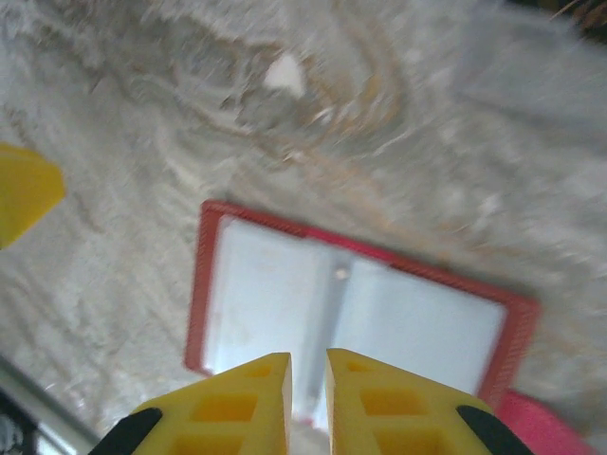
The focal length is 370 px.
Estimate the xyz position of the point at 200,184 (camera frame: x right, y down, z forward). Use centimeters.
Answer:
(-5.7, -2.4, 20.2)

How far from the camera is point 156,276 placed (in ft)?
0.754

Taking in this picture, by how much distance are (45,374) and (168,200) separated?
0.715 ft

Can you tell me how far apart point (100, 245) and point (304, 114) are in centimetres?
17.1

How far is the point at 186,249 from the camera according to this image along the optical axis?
0.215m

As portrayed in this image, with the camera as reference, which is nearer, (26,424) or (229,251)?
(229,251)

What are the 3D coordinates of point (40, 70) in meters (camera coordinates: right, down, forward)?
(-0.175, -0.104, 0.242)

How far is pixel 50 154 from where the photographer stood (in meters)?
0.253

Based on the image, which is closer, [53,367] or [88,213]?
[88,213]

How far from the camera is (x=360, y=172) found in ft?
0.536

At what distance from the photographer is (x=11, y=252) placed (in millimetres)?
296

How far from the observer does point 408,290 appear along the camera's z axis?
0.157 meters

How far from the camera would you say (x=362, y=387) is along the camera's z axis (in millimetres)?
71

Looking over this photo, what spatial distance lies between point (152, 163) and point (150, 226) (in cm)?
3.8

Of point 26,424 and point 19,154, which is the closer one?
point 19,154

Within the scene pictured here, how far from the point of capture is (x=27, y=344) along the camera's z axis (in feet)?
1.021

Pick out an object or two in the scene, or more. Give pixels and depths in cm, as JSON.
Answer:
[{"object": "card holder", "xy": [351, 303], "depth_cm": 16.9}]

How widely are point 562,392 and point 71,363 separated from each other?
322 millimetres
